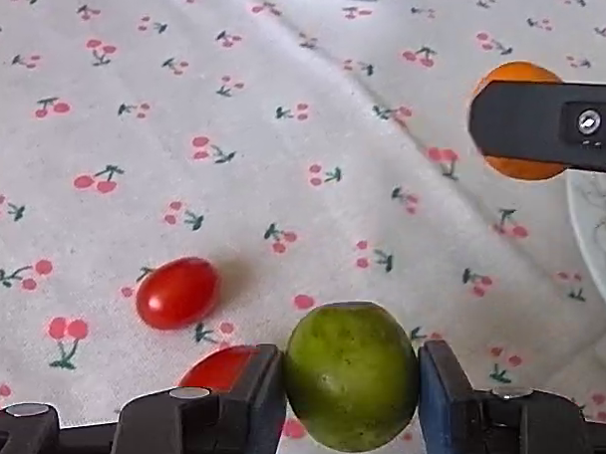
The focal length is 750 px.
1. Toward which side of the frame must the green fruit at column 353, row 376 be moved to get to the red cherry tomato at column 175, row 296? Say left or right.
left
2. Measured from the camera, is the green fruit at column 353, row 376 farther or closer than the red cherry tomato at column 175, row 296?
closer
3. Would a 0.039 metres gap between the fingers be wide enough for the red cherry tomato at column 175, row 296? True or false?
True.
